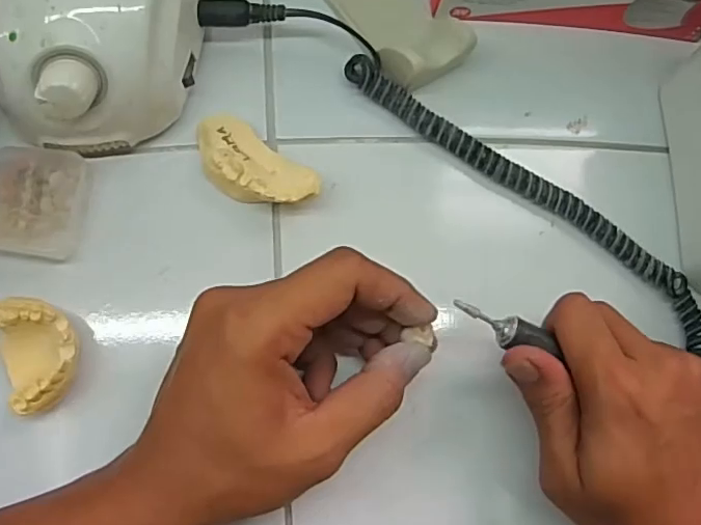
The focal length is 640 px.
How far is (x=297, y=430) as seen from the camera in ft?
0.778

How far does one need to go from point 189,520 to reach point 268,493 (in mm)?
35

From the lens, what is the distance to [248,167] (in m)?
0.311

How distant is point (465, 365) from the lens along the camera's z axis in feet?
1.060

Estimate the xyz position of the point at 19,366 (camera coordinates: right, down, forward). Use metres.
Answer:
(-0.163, 0.050, 0.283)

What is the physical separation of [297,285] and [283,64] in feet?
0.518

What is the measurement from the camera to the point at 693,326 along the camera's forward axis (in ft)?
1.074

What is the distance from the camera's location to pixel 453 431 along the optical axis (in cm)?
31.1

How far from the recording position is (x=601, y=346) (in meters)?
0.263

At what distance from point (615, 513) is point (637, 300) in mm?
132

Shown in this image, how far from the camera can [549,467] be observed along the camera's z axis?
26.8cm

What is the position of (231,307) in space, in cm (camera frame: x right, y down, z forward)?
(-4.4, 1.7, 23.2)

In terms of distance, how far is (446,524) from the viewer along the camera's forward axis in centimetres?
30.0

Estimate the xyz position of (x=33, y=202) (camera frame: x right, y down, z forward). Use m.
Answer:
(-0.163, -0.033, 0.300)

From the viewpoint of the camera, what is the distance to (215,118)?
1.039 ft
